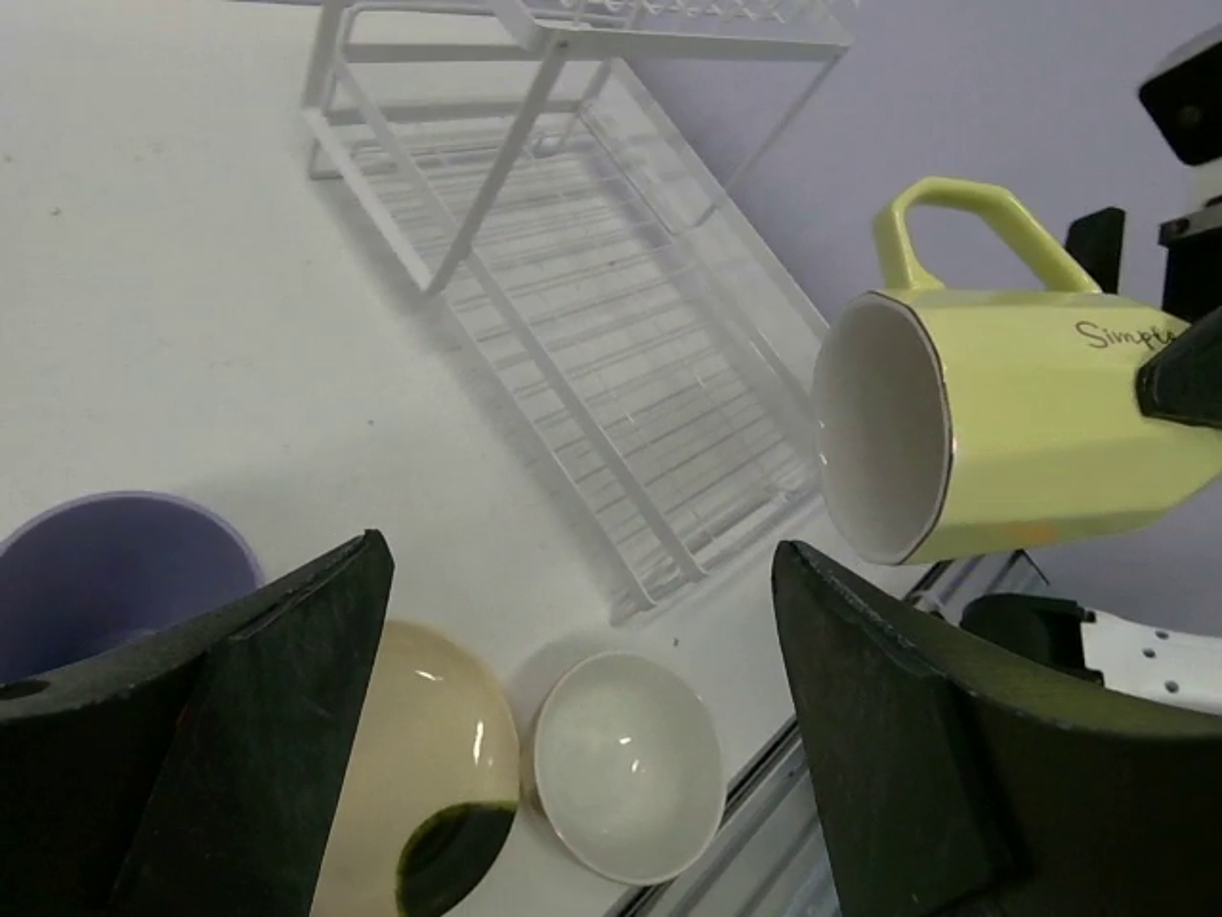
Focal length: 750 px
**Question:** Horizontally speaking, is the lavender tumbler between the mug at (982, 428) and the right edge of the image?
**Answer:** no

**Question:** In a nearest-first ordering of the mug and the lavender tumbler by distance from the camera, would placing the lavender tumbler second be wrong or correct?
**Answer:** correct

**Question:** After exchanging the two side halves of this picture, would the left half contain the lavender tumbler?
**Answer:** no

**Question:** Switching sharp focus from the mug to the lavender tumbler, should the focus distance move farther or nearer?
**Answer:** farther

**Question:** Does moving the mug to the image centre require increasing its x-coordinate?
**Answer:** no

